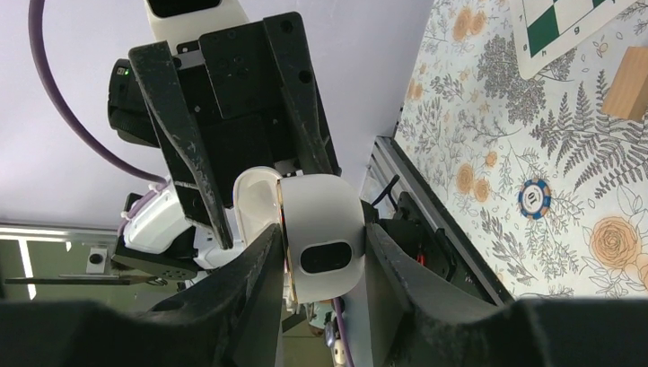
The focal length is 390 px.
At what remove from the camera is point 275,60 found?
0.714 feet

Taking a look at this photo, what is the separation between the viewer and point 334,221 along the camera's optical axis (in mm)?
135

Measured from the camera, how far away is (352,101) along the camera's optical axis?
2.618ft

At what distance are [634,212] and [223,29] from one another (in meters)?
0.31

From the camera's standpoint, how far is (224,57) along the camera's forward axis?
22.5 centimetres

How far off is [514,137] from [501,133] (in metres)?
0.02

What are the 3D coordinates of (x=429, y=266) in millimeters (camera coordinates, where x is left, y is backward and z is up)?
(-149, -549, -118)

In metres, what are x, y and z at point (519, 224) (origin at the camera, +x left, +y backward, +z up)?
(-0.200, -0.394, -0.042)

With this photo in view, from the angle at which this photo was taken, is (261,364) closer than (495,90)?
Yes

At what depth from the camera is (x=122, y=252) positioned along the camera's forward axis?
492mm

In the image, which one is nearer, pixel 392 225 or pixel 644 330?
pixel 644 330

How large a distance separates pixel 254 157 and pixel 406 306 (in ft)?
0.58

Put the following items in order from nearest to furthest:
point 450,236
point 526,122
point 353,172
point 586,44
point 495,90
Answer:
1. point 586,44
2. point 526,122
3. point 495,90
4. point 450,236
5. point 353,172

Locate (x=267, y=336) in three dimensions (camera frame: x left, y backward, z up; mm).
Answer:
(15, -101, -40)

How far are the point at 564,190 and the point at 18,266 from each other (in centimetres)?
327.2

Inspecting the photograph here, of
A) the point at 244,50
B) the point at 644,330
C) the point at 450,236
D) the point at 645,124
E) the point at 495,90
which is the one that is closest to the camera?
the point at 644,330

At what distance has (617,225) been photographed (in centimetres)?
29.1

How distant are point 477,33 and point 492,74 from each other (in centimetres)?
7.6

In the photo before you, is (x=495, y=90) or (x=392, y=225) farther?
(x=392, y=225)

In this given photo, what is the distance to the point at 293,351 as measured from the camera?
2.89 meters

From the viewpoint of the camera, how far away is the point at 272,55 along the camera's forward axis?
0.22 metres

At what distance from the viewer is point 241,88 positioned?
22.9 cm

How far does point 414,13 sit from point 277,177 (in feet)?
2.22
